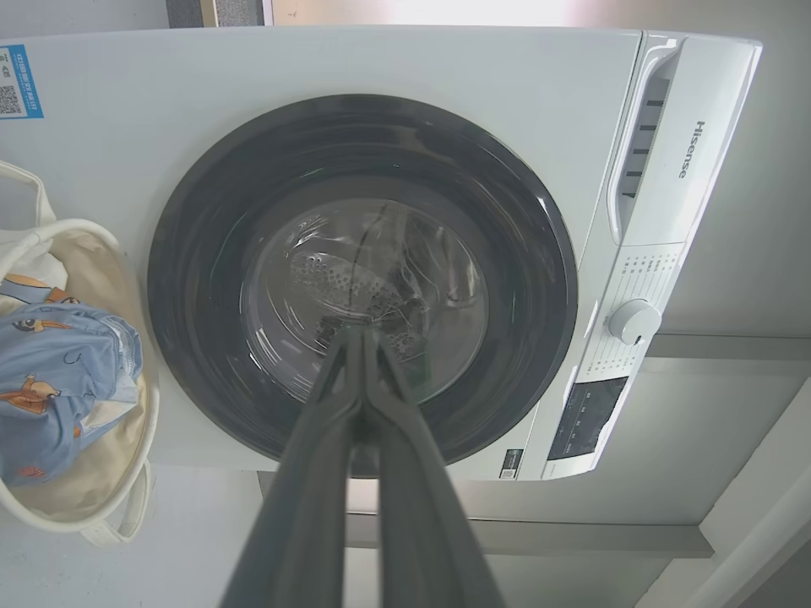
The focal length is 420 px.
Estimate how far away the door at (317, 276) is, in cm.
46.2
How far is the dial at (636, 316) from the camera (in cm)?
49.0
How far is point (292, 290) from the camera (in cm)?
53.6
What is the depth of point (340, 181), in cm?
44.2
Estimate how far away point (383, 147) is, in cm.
40.4
